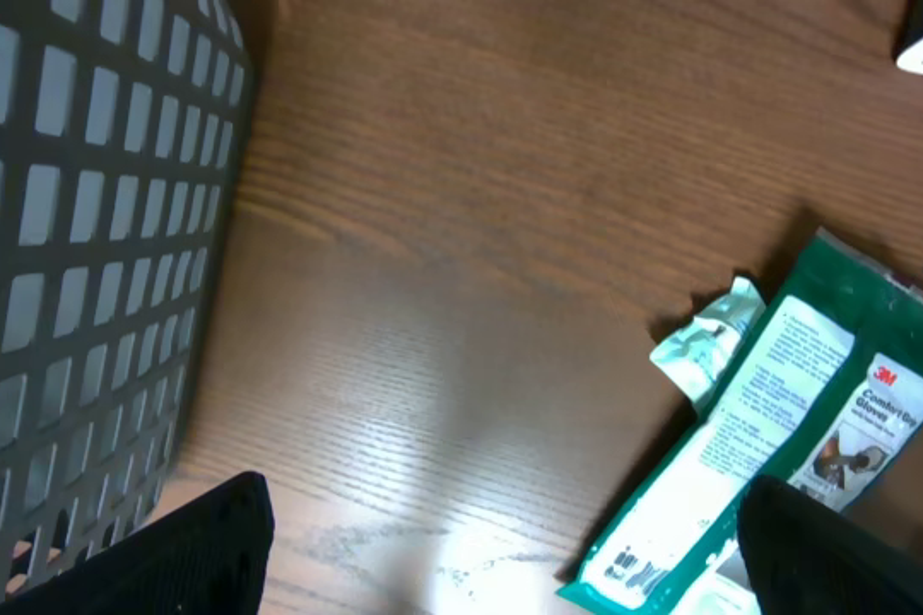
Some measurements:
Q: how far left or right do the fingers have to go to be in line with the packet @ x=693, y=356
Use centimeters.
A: right: 12.5 centimetres
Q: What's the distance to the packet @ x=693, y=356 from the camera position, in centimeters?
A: ~36.0 centimetres
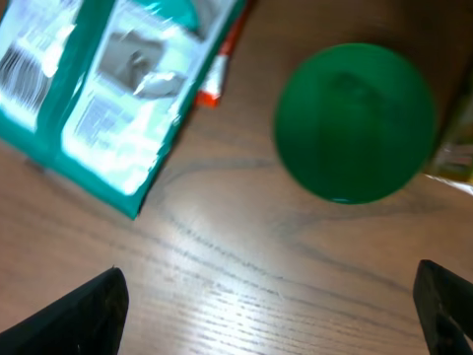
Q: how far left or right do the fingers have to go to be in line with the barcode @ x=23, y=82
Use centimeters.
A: left: 15.4 centimetres
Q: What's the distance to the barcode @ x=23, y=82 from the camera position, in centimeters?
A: ~20.1 centimetres
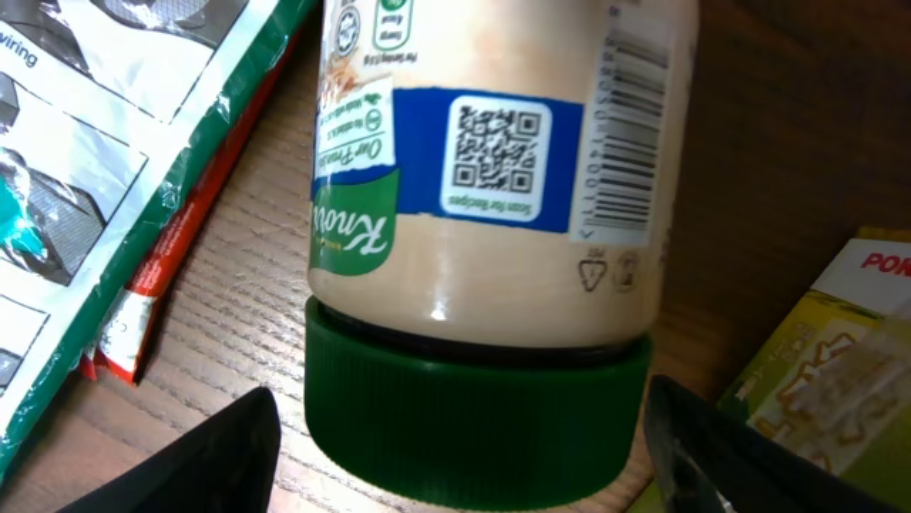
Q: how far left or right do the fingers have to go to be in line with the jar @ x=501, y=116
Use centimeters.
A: right: 0.7 centimetres
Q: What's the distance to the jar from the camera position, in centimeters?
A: ~5.7 centimetres
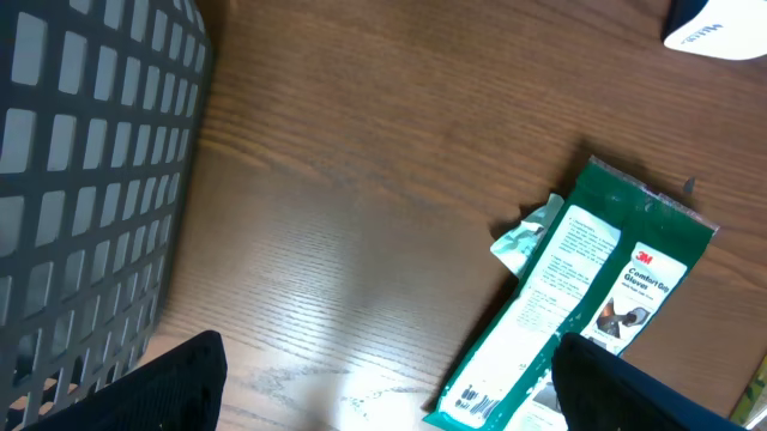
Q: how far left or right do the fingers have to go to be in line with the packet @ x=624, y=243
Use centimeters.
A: right: 21.0 centimetres
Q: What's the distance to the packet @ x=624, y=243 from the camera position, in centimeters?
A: ~33.8 centimetres
